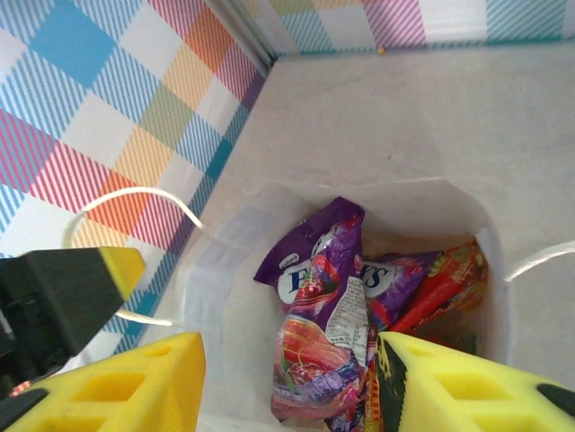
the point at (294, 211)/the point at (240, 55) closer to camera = point at (294, 211)
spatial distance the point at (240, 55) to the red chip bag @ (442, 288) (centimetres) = 66.1
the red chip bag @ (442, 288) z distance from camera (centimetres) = 23.5
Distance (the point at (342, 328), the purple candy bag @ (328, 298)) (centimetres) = 3.0
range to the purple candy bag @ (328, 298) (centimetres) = 23.5
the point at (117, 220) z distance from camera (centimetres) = 60.4
